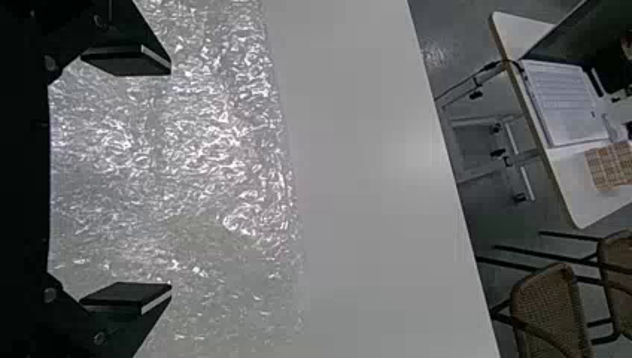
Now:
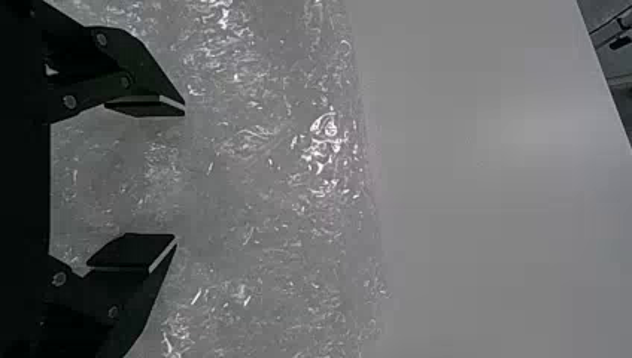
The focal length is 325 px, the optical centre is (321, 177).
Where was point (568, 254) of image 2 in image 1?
[412, 241]
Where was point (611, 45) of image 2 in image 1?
[471, 96]
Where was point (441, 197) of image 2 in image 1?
[334, 203]
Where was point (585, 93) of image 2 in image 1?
[428, 137]
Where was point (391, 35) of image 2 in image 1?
[305, 89]
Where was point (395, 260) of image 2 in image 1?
[302, 243]
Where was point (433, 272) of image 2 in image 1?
[326, 252]
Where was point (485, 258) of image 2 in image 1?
[360, 244]
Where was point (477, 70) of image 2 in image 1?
[362, 118]
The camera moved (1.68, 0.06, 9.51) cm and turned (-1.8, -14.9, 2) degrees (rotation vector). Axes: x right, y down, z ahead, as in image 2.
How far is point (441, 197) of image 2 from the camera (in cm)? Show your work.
Same point in image 1: (334, 203)
Lens distortion: small
With the camera's turn undone = (334, 203) rotated by (1.8, 14.9, -2) degrees = (422, 192)
Disparity in x = 422 - 441 = -19 px
Pixels from centre = 422 - 321 = 101 px
Depth = (focal length × move right - pixels from centre × move ahead) / disparity = (325 × 1.68 - 101 × 9.51) / (-19) = (546 - 960.51) / (-19) = -414.51 / (-19) = 21.8 cm
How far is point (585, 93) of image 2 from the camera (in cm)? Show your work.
Same point in image 1: (428, 137)
Lens distortion: small
With the camera's turn undone = (428, 137) rotated by (1.8, 14.9, -2) degrees = (532, 115)
Disparity in x = 532 - 585 = -53 px
Pixels from centre = 532 - 321 = 211 px
Depth = (focal length × move right - pixels from centre × move ahead) / disparity = (325 × 1.68 - 211 × 9.51) / (-53) = (546 - 2006.61) / (-53) = -1460.61 / (-53) = 27.6 cm
